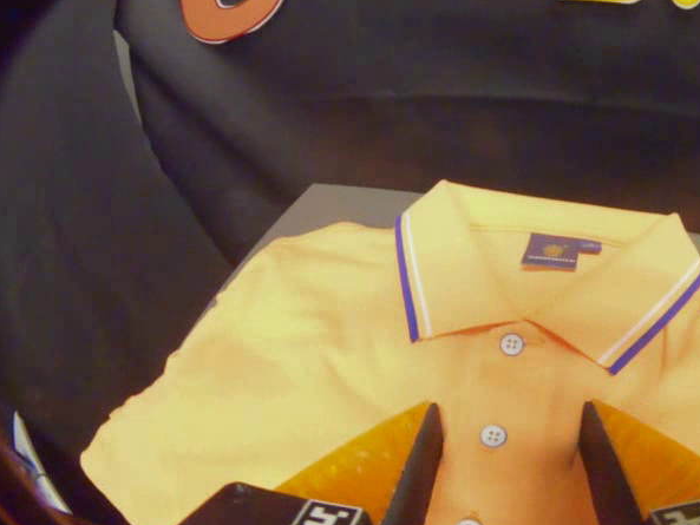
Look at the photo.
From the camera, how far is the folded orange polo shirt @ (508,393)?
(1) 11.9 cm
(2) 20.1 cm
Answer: 1
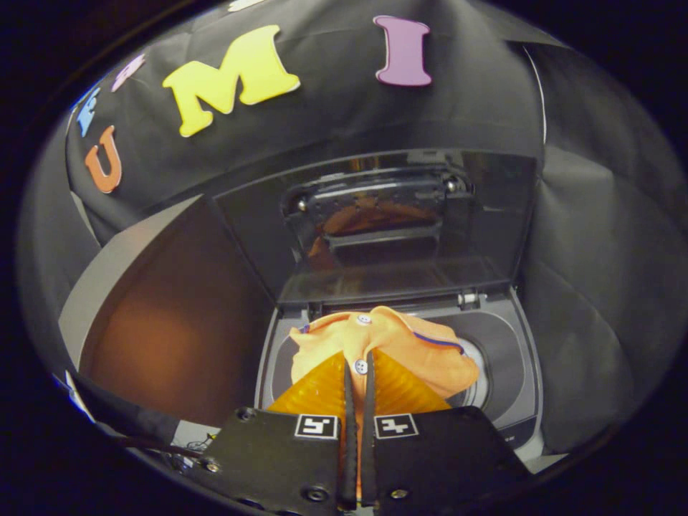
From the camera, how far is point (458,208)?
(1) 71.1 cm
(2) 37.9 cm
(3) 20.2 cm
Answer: 3
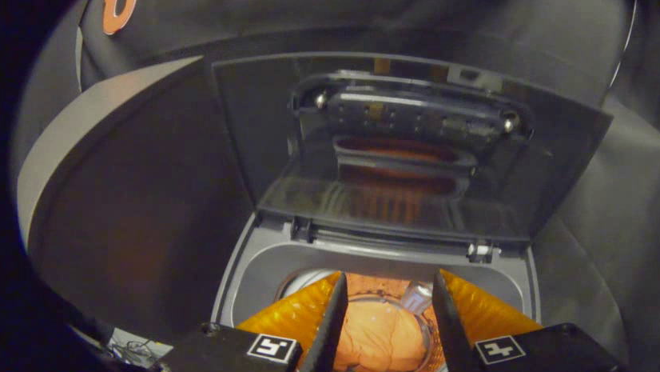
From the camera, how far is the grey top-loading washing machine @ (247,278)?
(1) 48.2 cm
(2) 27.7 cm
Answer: 2
